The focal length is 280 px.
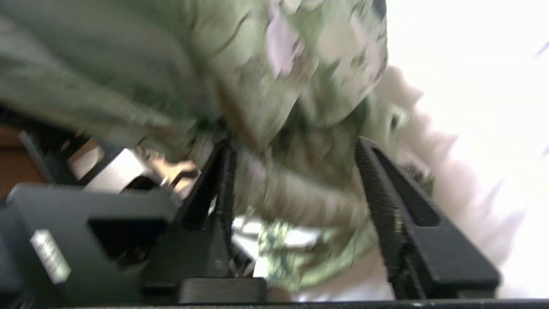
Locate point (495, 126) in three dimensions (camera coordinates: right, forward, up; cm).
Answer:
(22.6, 28.0, 3.0)

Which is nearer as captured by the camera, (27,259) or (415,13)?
(27,259)

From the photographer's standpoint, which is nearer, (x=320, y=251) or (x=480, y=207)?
(x=480, y=207)

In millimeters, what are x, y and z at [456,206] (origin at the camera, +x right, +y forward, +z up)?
(194, 293, -54)

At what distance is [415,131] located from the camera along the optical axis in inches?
11.90

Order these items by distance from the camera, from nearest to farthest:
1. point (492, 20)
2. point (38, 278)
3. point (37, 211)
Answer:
point (38, 278) < point (37, 211) < point (492, 20)

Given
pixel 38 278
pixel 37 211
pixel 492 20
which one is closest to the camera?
pixel 38 278

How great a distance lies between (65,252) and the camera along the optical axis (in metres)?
0.23

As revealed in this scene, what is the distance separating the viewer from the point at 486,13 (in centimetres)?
29.7

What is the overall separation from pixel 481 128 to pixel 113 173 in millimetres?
532

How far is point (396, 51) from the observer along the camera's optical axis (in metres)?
0.33

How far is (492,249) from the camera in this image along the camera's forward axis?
11.09 inches

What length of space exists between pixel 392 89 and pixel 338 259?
0.22m

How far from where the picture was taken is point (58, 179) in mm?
483

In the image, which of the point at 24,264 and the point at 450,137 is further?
the point at 450,137

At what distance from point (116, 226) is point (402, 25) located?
1.352 feet

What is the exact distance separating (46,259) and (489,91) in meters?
0.44

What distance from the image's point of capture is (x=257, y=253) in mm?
393

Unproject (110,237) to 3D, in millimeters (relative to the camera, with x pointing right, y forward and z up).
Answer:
(-187, 309, -93)

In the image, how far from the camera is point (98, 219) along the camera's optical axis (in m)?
0.29

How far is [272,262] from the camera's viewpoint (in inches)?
14.93

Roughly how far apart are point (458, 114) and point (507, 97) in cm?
4.8

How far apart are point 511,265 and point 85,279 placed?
1.320 feet
